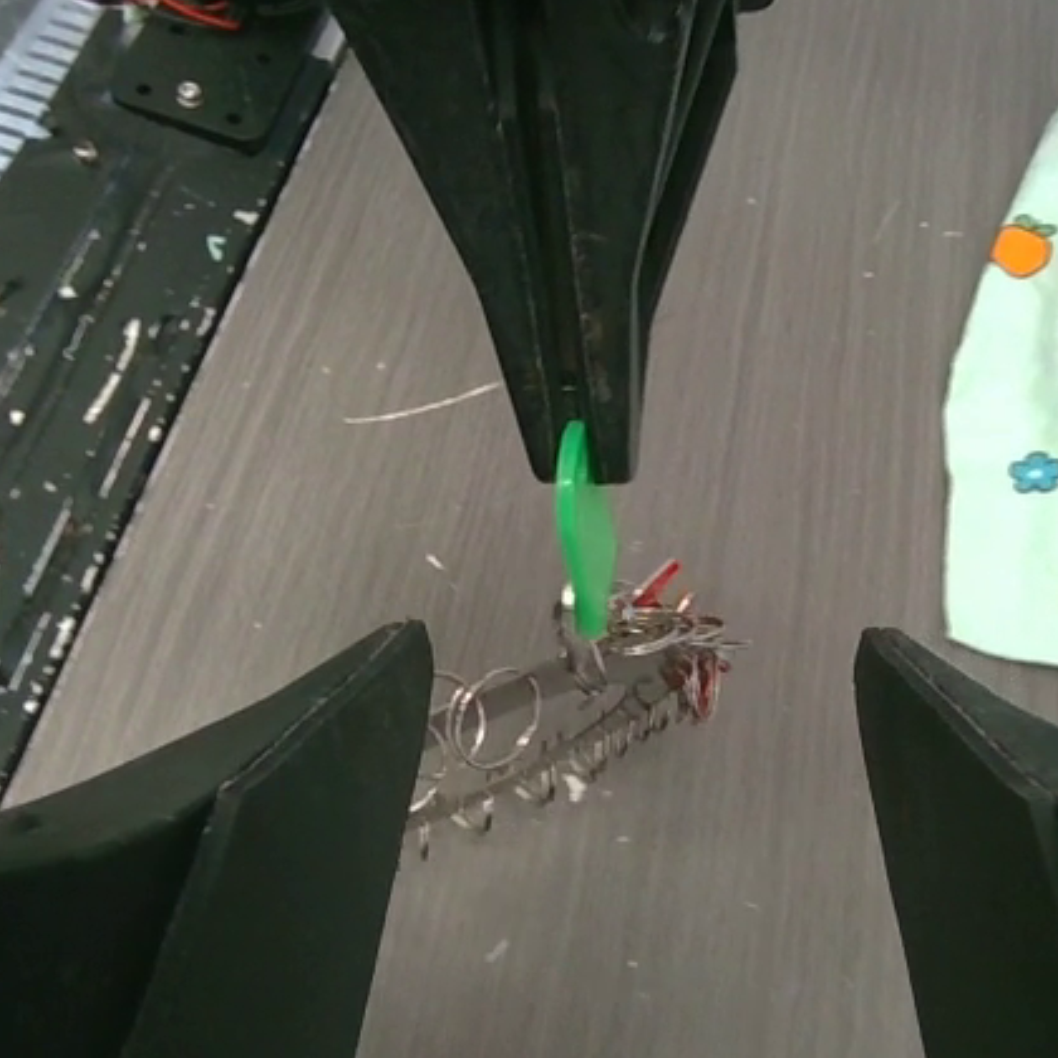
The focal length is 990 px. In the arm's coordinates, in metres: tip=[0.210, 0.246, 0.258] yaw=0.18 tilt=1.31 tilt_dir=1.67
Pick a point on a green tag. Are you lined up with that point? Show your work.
Green tag: at (585, 530)
Where the gripper would land if it went straight down: (453, 842)
Gap right in the picture ≈ -0.007 m (measured in the arm's xy plane; from this camera angle, the point appears right of the landing spot)
Gap up in the picture ≈ 0.021 m
Picture right, in the arm's axes = (cos(yaw), sin(yaw)) = (cos(0.18), sin(0.18)) = (0.984, 0.179)
Picture up, in the arm's axes = (-sin(yaw), cos(yaw)) = (-0.179, 0.984)
Move = gap right × picture right + gap up × picture up = -0.007 × (0.984, 0.179) + 0.021 × (-0.179, 0.984) = (-0.011, 0.019) m
New position = tip + move = (0.210, 0.246) + (-0.011, 0.019) = (0.199, 0.265) m
Length of the move = √((-0.011)² + 0.019²) = 0.022 m
Lined up (within 0.02 m)? 0.022 ≥ 0.02, so no
